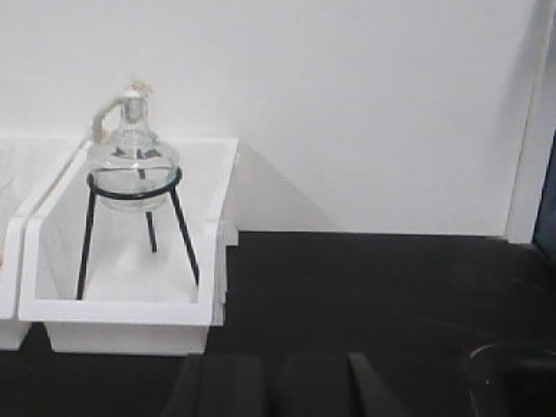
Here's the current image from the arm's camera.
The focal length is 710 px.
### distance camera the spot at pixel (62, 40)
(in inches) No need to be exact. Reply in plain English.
The spot at pixel (62, 40) sits about 28 inches away.

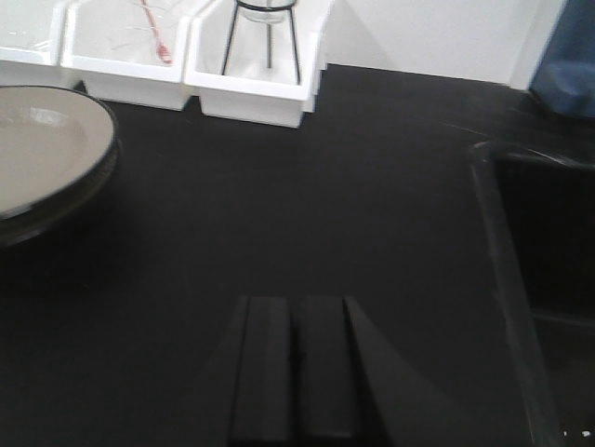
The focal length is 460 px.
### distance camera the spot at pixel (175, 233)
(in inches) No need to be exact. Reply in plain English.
The spot at pixel (175, 233) sits about 18 inches away.

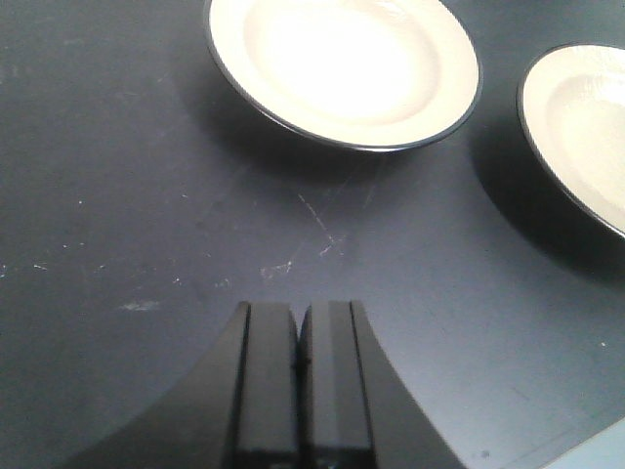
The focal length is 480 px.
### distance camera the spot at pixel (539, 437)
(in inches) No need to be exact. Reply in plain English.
The spot at pixel (539, 437) sits about 12 inches away.

